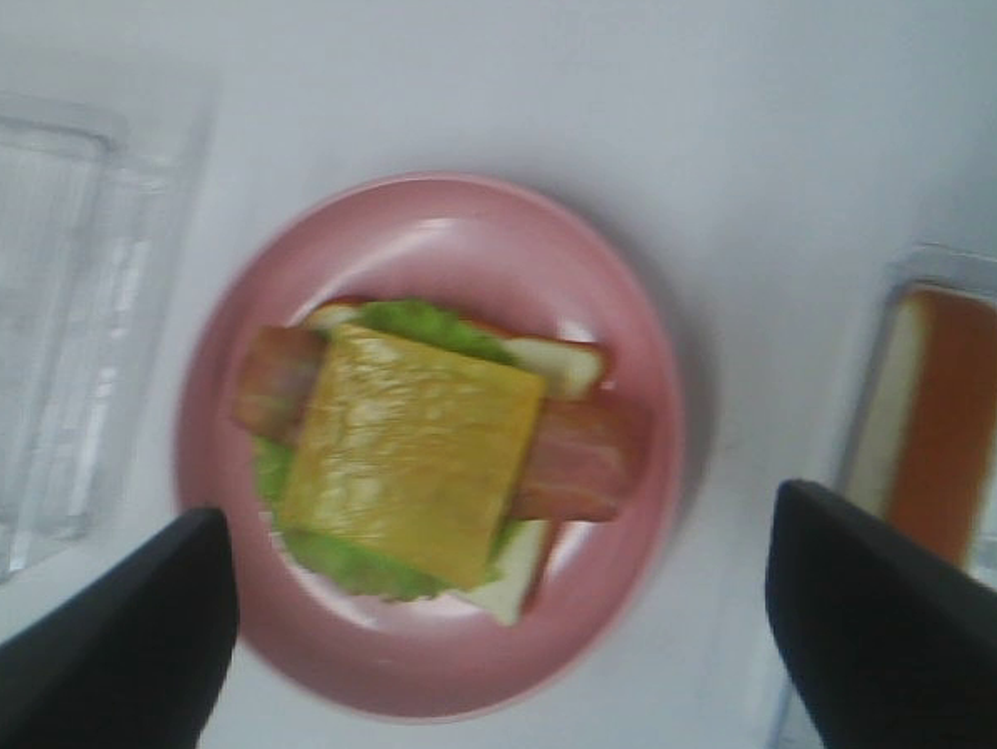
range to the plate @ (x=482, y=247) from gripper tips ... 23.5 cm
fingertips to the bacon @ (x=279, y=367) ... 22.6 cm
